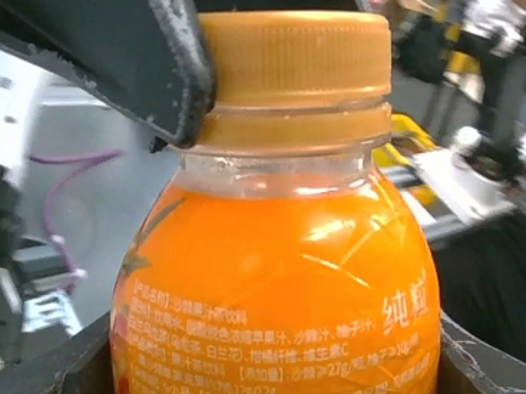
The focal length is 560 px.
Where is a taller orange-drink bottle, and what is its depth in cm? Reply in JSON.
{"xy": [274, 313], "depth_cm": 8.3}
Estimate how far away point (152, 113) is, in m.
0.087
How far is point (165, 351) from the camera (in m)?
0.088
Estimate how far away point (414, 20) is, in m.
3.363
